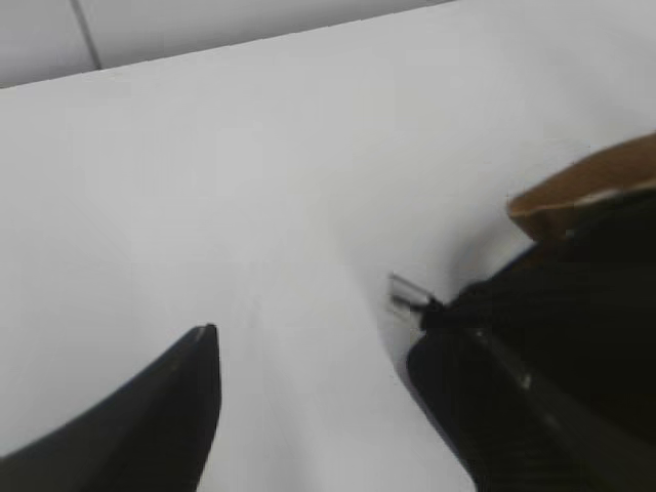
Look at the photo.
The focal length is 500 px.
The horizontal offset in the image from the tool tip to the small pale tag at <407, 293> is 0.047 metres right.
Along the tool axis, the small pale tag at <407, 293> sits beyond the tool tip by 0.194 metres.
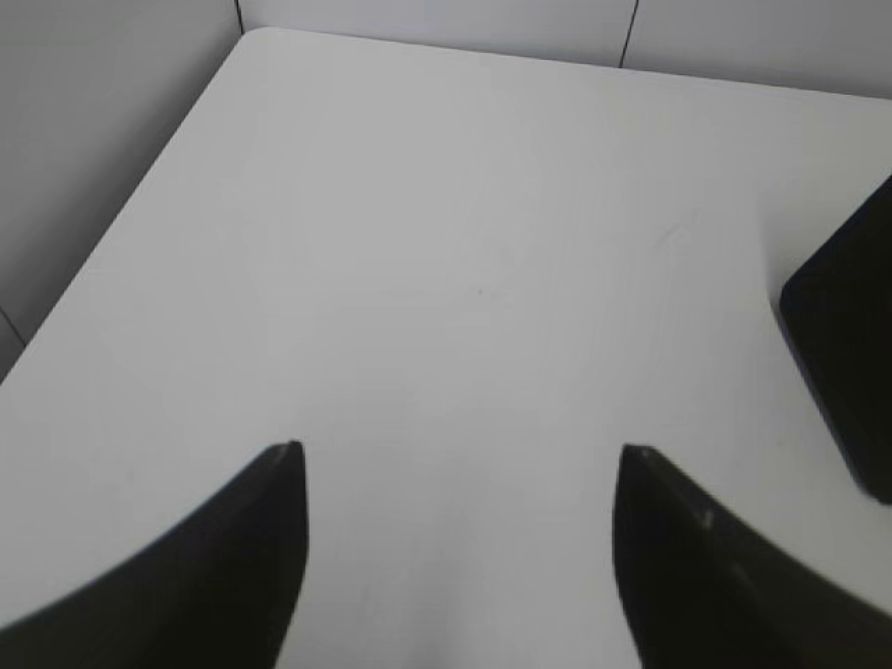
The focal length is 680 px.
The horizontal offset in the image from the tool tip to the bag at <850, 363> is 0.208 metres right.
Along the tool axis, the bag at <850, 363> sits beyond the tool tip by 0.232 metres.
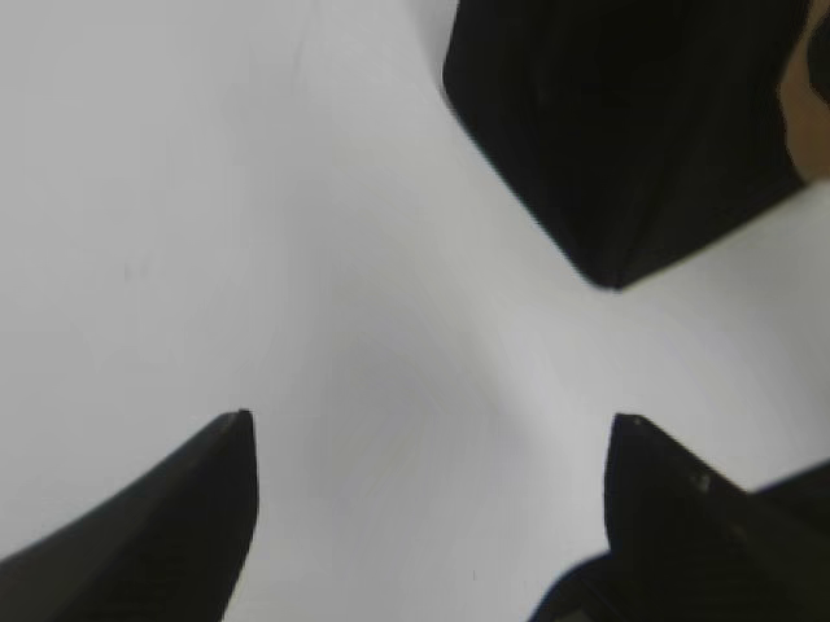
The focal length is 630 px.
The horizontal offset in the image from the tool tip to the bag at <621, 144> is 0.107 metres right.
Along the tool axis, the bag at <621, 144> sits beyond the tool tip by 0.255 metres.
